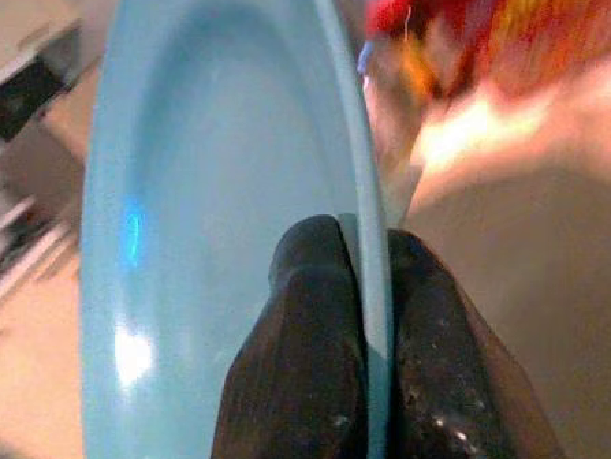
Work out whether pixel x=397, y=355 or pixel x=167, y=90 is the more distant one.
pixel x=167, y=90

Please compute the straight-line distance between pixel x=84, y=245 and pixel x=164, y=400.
0.074 meters

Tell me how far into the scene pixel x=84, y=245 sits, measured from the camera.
0.228 meters

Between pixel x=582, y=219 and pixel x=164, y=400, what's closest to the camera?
pixel x=164, y=400

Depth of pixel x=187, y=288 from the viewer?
0.196 meters

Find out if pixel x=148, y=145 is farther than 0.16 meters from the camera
yes

